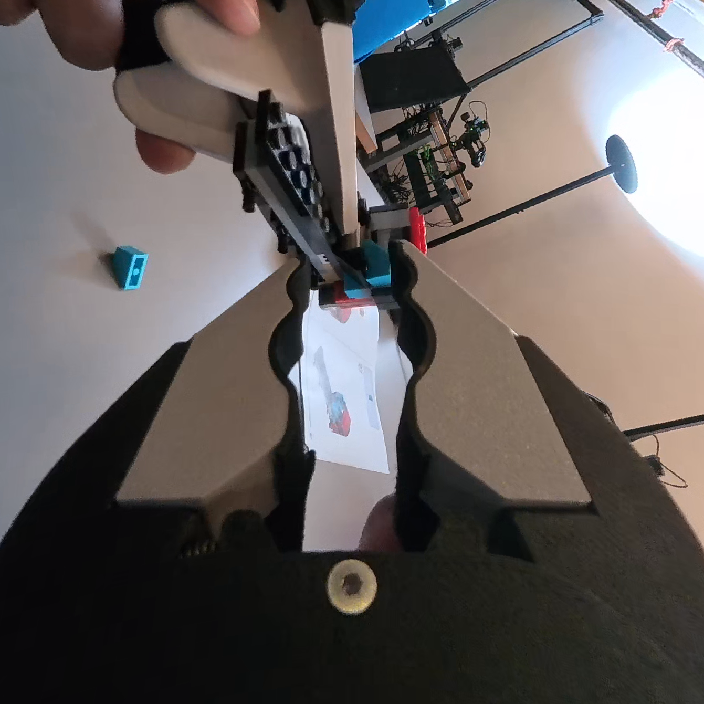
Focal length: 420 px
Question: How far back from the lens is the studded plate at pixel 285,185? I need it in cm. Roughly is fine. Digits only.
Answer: 12

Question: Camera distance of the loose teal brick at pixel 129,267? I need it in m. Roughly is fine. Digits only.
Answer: 0.17

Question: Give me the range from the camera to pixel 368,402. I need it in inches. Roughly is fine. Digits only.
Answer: 15

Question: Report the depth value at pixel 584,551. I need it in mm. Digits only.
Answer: 63

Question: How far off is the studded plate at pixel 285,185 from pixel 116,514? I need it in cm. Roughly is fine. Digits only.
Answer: 9

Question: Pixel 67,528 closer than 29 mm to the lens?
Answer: no

